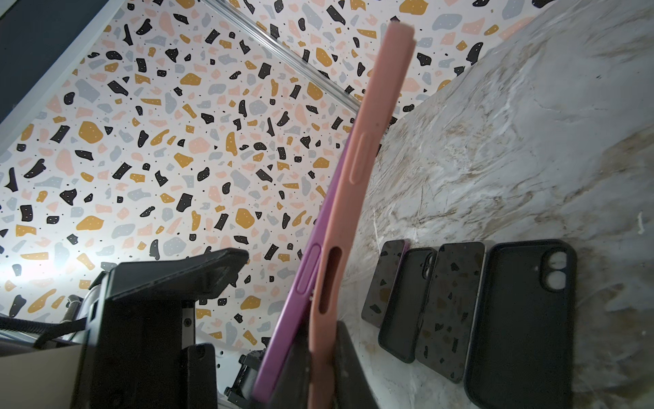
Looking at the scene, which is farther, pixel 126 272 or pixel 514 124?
pixel 514 124

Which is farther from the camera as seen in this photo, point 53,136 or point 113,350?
point 53,136

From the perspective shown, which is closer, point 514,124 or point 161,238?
point 514,124

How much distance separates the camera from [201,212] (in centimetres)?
73.2

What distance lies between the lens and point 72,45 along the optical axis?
0.697 m

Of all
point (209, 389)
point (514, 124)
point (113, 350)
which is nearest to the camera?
point (113, 350)

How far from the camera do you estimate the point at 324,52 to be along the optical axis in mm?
759

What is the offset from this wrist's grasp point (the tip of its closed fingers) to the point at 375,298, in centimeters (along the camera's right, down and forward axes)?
(9.6, 11.1, 31.6)

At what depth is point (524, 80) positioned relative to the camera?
0.357m

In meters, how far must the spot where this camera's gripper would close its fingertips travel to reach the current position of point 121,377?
0.113

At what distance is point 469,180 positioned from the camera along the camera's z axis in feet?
1.168

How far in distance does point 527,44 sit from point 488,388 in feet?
1.615

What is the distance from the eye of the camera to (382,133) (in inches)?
3.22

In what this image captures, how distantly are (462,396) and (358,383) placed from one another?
0.243 metres

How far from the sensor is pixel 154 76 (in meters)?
0.746

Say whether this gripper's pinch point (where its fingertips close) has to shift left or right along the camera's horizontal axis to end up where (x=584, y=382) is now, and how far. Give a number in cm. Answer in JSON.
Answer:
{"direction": "right", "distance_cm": 18.6}

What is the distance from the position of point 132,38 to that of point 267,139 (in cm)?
51.5

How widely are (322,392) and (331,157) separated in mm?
808

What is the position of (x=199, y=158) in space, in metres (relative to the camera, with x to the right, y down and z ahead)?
(-0.400, -0.133, 0.749)

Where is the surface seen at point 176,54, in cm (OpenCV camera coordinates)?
(-48.5, -46.0, 76.5)

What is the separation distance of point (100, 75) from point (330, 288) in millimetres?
1016

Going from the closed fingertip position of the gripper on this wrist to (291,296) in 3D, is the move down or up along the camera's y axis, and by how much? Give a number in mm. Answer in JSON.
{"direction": "up", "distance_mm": 19}

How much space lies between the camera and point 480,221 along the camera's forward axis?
0.302 metres

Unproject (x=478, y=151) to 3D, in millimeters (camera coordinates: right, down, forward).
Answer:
(253, -77, 373)

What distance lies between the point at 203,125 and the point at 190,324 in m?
0.738

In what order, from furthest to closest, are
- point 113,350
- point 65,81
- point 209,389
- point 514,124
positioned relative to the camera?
point 65,81 → point 514,124 → point 209,389 → point 113,350

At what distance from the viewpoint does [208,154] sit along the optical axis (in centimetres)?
75.7
